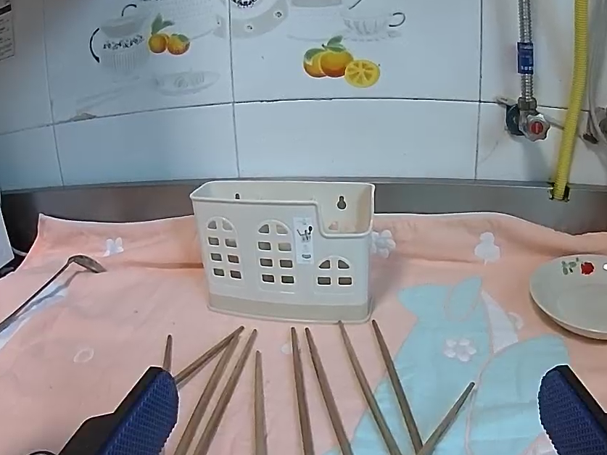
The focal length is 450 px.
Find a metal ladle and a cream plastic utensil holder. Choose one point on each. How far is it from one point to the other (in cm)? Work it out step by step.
Metal ladle: at (40, 293), depth: about 49.9 cm
Cream plastic utensil holder: at (282, 250), depth: about 45.9 cm
Gap in the image plane: about 35.8 cm
Depth gap = 49.9 - 45.9 = 4.0 cm
Distance = sqrt(gap in the image plane^2 + depth gap^2) = sqrt(35.8^2 + 4.0^2) = 36.0 cm
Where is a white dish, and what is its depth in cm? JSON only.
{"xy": [603, 297], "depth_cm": 49.9}
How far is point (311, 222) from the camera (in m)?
0.442
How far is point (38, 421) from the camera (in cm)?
32.0
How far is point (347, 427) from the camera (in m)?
0.351
